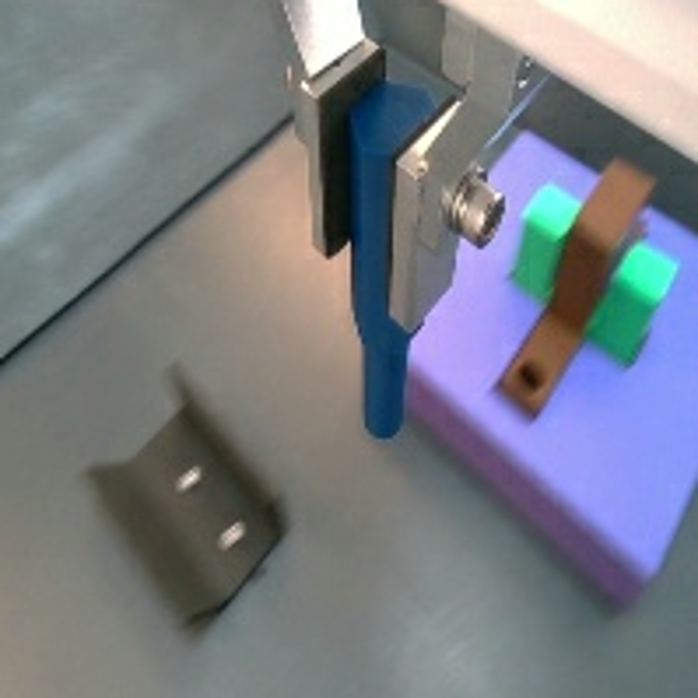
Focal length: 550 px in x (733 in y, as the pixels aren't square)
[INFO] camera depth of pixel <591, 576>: 37.3 centimeters
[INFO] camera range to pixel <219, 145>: 57.6 centimeters
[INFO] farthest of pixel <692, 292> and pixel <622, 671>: pixel <692, 292>
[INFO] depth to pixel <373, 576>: 38.5 centimeters
